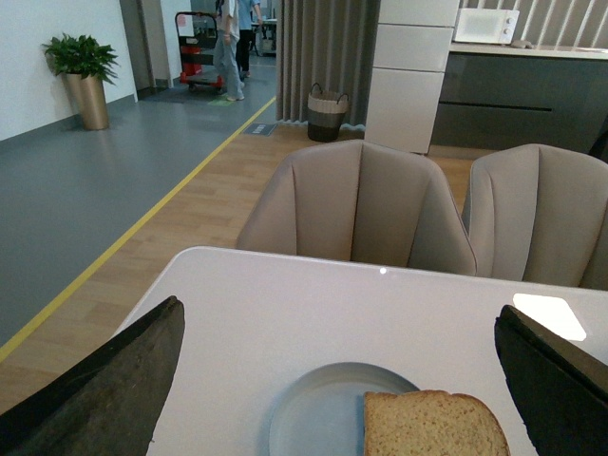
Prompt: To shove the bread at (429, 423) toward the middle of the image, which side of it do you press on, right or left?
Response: right

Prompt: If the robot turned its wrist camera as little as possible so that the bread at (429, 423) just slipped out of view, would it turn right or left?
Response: left

